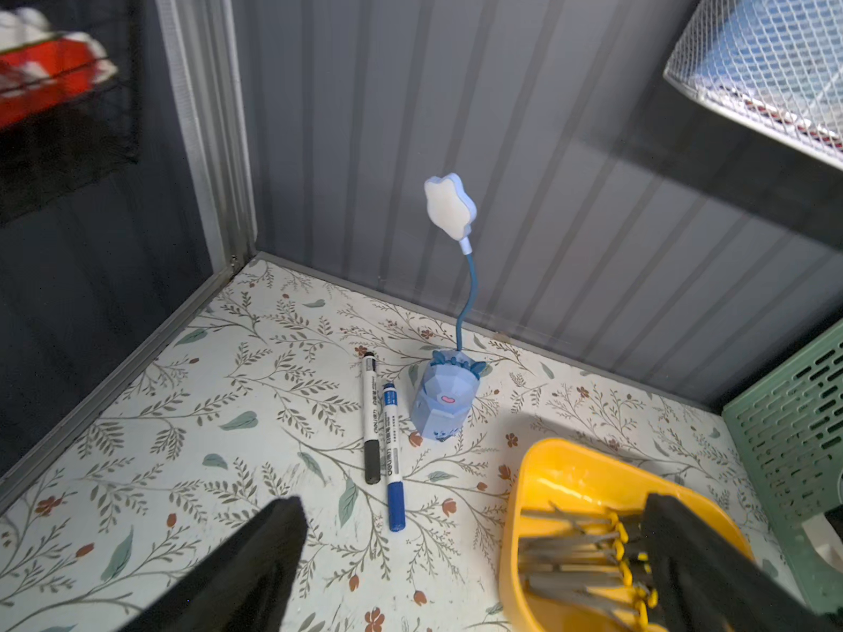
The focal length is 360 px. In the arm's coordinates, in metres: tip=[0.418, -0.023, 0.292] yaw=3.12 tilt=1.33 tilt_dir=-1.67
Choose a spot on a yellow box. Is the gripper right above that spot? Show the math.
Yellow box: pixel (571, 476)
Where the gripper would land: below the picture
Error right in the picture ~ 0.184 m
Error up in the picture ~ 0.142 m
Picture right, in the arm's axes = (cos(yaw), sin(yaw)) = (cos(3.12), sin(3.12)) = (-1.000, 0.022)
Picture up, in the arm's axes = (-sin(yaw), cos(yaw)) = (-0.022, -1.000)
Move = error right * picture right + error up * picture up = 0.184 * (-1.000, 0.022) + 0.142 * (-0.022, -1.000) = (-0.187, -0.138) m
Target = tip + move = (0.418, -0.023) + (-0.187, -0.138) = (0.231, -0.161) m
Length of the move = sqrt((-0.187)**2 + (-0.138)**2) = 0.232 m
Lined up (within 0.02 m)? 0.232 >= 0.02, so no
